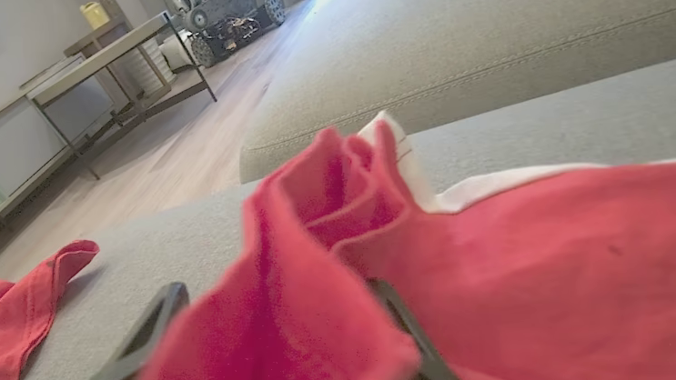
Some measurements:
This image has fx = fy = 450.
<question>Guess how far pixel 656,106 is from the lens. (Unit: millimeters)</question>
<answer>229</answer>
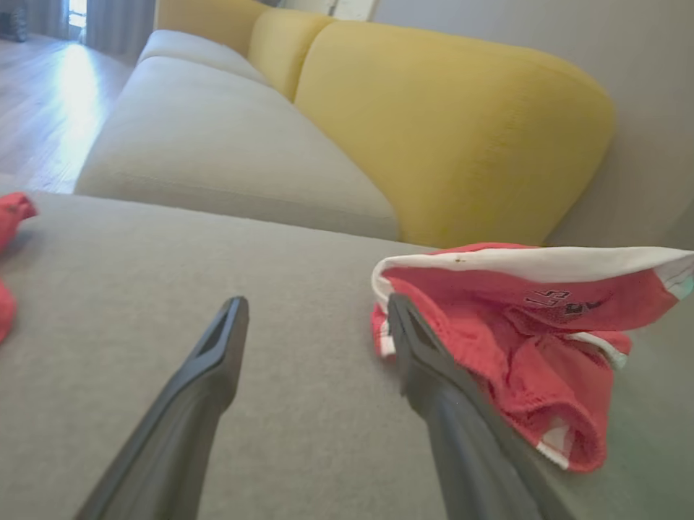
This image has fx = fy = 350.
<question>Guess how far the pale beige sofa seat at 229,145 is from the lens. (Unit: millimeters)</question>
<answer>614</answer>
